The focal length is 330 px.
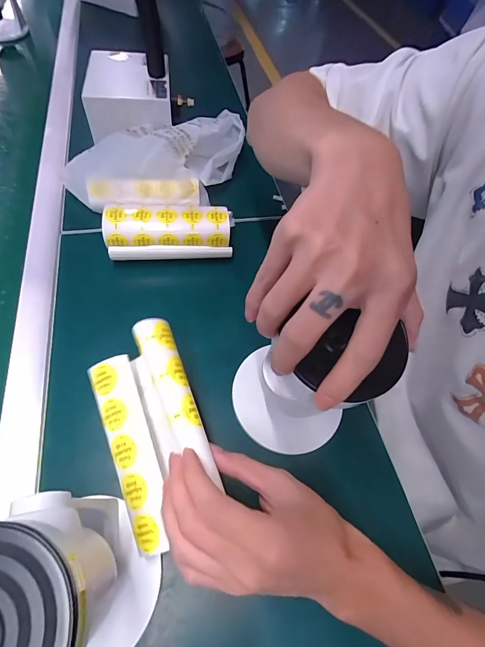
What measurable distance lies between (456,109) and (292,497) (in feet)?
0.98

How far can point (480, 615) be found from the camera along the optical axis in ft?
0.78

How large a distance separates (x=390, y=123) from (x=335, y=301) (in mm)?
191

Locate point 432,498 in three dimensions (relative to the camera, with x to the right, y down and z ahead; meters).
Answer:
(0.213, 0.195, 0.373)

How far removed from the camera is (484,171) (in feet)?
0.77

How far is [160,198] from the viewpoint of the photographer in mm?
502

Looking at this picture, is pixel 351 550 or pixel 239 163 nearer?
pixel 351 550

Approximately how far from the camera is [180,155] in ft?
1.59

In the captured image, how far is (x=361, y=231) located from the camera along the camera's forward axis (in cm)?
17.2

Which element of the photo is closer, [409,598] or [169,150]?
[409,598]

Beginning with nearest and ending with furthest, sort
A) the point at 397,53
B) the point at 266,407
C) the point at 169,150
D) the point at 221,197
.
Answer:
1. the point at 397,53
2. the point at 266,407
3. the point at 169,150
4. the point at 221,197

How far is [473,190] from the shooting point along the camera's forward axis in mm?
246

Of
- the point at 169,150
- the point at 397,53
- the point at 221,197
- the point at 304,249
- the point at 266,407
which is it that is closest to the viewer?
the point at 304,249

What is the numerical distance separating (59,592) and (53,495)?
8.4cm

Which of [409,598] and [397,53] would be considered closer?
[409,598]

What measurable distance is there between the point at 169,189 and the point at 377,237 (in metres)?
0.41

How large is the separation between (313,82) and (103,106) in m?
0.36

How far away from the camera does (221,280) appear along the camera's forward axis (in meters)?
0.47

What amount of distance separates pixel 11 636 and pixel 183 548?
0.10 metres

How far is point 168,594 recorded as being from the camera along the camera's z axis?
11.07 inches

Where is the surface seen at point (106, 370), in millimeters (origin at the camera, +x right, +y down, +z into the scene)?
(-120, 41, 295)

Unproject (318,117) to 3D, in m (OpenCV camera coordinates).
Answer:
(0.055, -0.151, 0.242)

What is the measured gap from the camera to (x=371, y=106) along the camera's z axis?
27.0 centimetres
